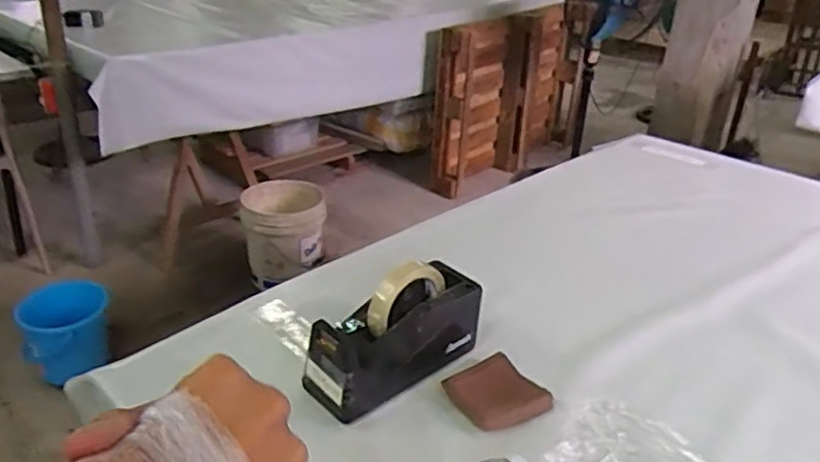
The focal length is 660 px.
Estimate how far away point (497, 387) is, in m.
0.69
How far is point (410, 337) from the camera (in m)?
0.68
